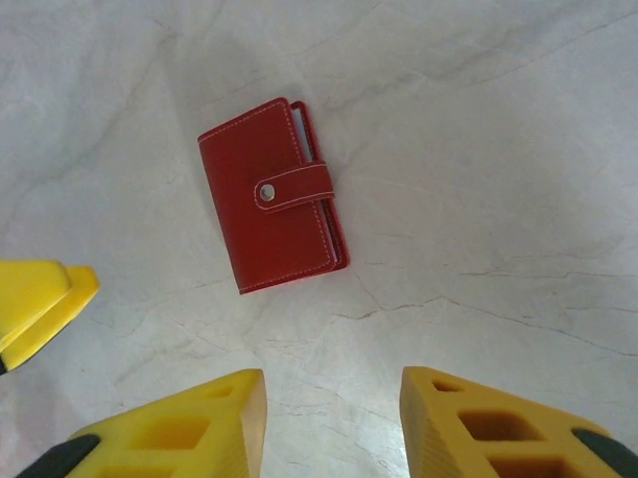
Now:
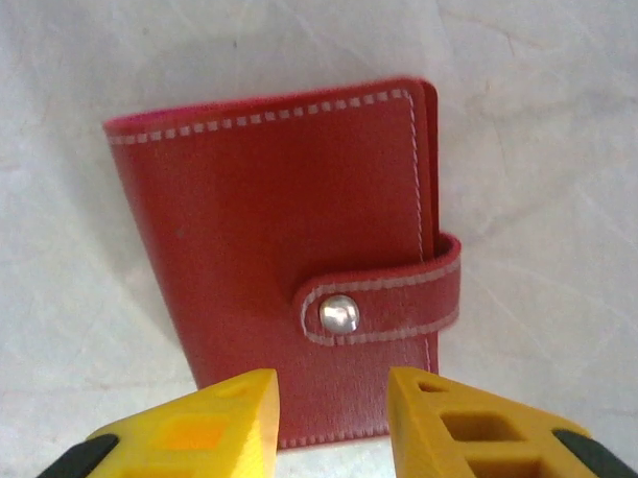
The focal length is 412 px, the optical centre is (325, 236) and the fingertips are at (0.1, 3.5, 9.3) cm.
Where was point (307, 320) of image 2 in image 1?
[256, 198]
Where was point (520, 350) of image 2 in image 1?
[391, 230]
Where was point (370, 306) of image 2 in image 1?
[279, 186]
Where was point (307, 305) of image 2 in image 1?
[255, 190]
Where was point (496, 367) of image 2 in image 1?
[382, 246]
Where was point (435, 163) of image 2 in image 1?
[307, 130]
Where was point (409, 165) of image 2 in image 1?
[287, 127]
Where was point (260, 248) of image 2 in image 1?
[241, 173]
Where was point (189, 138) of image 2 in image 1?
[218, 135]
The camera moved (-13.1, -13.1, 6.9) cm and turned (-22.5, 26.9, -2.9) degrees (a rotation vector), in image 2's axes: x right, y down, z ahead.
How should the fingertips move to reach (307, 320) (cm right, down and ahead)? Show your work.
Same point in image 1: (256, 198)
Lens distortion: small
Without the rotation = (256, 198) rotated by (22.5, -26.9, 2.9) degrees = (-4, -30)
Parallax in y = -30 - 320 = -350 px
Pixels from centre = -30 - 236 = -266 px
Depth = (focal length · move down - pixels from centre · move ahead) / parallax = (412 · (-13.1) - (-266) · 6.9) / (-350) = (-5397.2 - (-1835.4)) / (-350) = -3561.8 / (-350) = 10.2 cm
Right of the camera = (x - centre x) · depth / focal length = (307 - 325) · 10.2 / 412 = -0.4 cm
Down from the camera = (y - centre y) · depth / focal length = (320 - 236) · 10.2 / 412 = 2.1 cm
Offset = (right, down, depth) - fingertips = (-0.4, 2.1, 10.2) - (0.1, 3.5, 9.3) = (-0.5, -1.4, 0.9) cm
Between the fingers? maybe
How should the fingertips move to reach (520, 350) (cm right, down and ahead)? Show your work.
Same point in image 1: (391, 230)
Lens distortion: small
Without the rotation = (391, 230) rotated by (22.5, -26.9, 2.9) degrees = (192, 50)
Parallax in x = 192 - 520 = -328 px
Pixels from centre = 192 - 325 = -133 px
Depth = (focal length · move right - pixels from centre · move ahead) / parallax = (412 · (-13.1) - (-133) · 6.9) / (-328) = (-5397.2 - (-917.7)) / (-328) = -4479.5 / (-328) = 13.7 cm
Right of the camera = (x - centre x) · depth / focal length = (520 - 325) · 13.7 / 412 = 6.5 cm
Down from the camera = (y - centre y) · depth / focal length = (350 - 236) · 13.7 / 412 = 3.8 cm
Offset = (right, down, depth) - fingertips = (6.5, 3.8, 13.7) - (0.1, 3.5, 9.3) = (6.4, 0.3, 4.4) cm
Between the fingers? no
